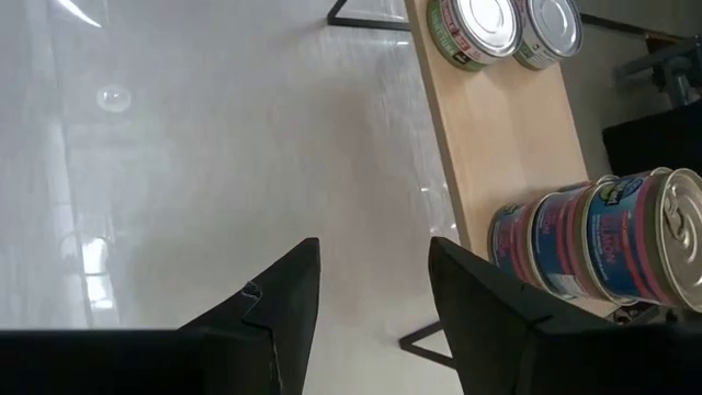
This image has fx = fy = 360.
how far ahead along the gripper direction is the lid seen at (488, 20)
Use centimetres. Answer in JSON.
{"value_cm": 23.8}

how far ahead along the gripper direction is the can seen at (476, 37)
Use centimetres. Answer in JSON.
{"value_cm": 22.5}

